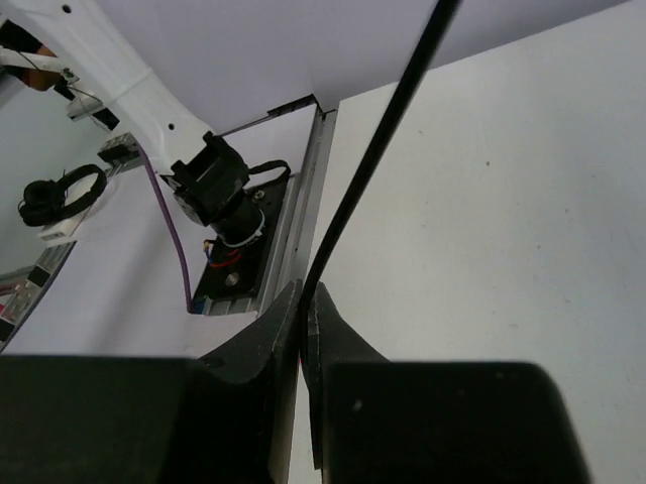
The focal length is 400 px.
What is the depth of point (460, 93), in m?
0.541
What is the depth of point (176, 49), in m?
0.678
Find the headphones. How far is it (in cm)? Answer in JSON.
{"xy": [43, 209], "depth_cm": 79.1}
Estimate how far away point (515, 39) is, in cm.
59.5
